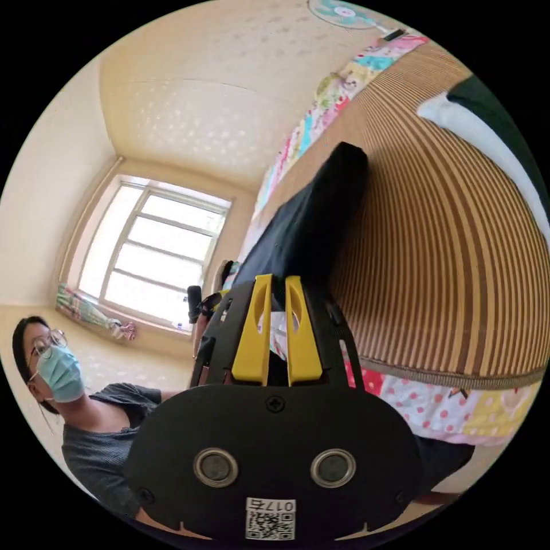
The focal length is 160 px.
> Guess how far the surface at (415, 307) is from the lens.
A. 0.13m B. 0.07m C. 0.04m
A.
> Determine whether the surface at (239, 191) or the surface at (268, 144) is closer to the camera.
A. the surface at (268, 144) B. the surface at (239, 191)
A.
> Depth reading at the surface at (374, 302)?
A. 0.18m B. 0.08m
A.
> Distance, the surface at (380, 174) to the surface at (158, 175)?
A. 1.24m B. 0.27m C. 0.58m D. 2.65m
D.
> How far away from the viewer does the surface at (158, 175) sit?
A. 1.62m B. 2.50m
A.
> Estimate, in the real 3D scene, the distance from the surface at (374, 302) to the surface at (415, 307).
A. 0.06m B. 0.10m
A.
